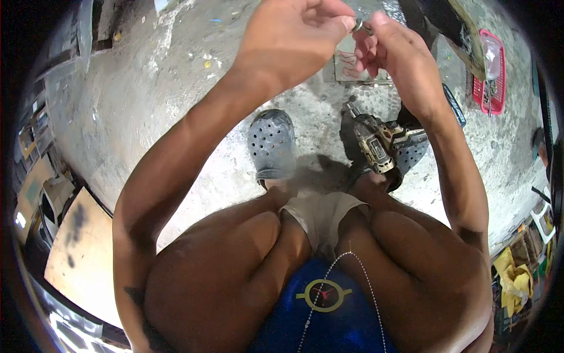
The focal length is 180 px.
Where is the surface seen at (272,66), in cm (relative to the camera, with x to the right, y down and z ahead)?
(-1.1, -8.2, 10.5)

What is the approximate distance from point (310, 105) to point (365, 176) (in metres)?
0.214

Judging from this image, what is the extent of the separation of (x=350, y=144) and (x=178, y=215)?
0.852 metres

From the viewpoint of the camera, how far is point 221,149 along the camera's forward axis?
0.487 metres

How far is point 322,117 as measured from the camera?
39.2 centimetres

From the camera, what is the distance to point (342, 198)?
0.351m

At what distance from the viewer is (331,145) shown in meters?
0.440

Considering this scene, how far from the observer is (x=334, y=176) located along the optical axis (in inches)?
19.80

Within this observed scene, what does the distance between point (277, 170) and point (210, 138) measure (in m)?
0.272

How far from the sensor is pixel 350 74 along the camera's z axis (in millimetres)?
284

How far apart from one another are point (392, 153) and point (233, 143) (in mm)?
396

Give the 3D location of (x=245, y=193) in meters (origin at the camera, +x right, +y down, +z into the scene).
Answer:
(-0.150, 0.028, 0.606)

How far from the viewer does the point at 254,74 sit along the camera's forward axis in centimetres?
10.9

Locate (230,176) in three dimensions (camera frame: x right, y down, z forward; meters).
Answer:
(-0.186, -0.027, 0.554)

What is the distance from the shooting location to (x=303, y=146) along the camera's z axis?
45.3 cm

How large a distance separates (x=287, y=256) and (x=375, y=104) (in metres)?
0.359

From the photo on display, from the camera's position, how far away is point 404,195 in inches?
20.33

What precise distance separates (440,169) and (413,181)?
1.062ft
